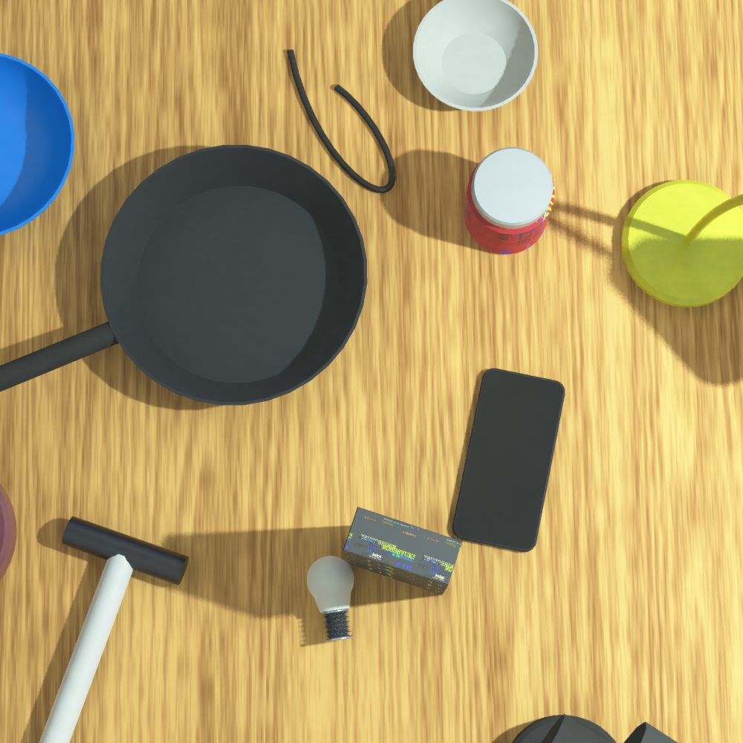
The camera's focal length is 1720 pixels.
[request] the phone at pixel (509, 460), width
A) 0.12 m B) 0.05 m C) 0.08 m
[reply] C
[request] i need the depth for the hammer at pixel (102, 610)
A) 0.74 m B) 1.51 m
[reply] B
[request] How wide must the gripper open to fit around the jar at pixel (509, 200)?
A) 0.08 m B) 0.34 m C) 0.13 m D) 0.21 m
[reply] A
